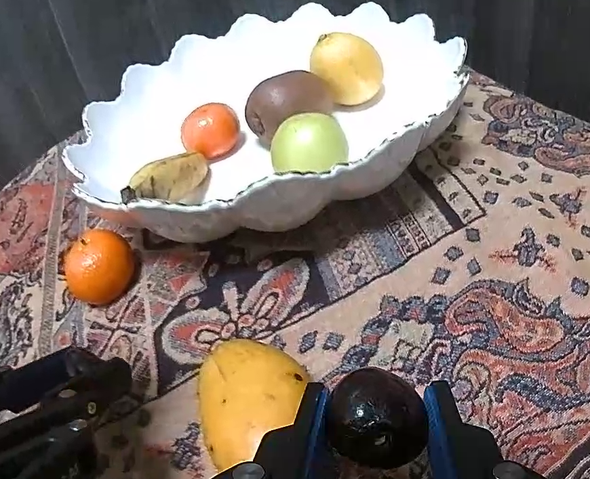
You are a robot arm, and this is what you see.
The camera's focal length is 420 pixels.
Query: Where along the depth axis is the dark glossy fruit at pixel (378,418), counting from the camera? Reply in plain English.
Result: Approximately 95 mm.
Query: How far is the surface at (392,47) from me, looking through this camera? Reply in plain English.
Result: Around 313 mm.
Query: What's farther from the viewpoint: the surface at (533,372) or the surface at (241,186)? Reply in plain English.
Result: the surface at (241,186)
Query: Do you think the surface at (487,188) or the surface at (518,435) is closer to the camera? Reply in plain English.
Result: The surface at (518,435), by the look of it.
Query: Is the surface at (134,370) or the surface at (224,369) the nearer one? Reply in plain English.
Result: It looks like the surface at (224,369) is nearer.
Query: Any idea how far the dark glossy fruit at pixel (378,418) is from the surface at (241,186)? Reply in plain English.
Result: Straight line: 213 mm.
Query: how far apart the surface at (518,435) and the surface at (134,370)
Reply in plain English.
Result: About 191 mm apart.
